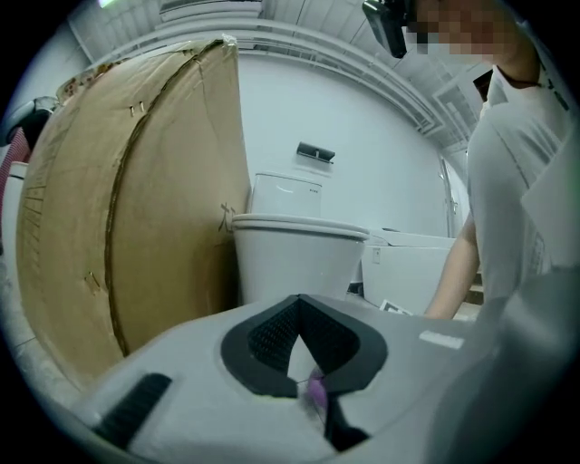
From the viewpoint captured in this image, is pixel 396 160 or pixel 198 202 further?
pixel 396 160

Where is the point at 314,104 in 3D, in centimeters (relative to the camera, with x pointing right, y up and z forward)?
(18.6, 123.2, 109.4)

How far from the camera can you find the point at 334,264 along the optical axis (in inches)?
9.55

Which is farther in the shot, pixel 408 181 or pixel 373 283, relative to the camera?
pixel 408 181

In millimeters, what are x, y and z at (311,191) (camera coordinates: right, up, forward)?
(86, 192, 722)

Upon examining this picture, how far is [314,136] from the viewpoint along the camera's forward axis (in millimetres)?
1054

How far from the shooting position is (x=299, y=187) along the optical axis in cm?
70.7

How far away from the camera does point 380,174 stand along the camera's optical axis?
1.22 metres

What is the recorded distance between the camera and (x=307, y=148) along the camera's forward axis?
3.081 ft

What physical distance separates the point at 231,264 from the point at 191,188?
12.99 inches

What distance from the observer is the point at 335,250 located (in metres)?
0.23

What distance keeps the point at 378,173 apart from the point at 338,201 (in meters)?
0.62

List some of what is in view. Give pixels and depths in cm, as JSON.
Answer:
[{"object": "toilet", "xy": [300, 254], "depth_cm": 22.9}]

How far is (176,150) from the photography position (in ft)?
0.33

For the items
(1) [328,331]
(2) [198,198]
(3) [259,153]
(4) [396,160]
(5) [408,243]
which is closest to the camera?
(1) [328,331]

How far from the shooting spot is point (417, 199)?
1397 mm

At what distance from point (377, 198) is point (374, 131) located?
87.3 centimetres

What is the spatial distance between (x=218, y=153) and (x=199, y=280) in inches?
8.74
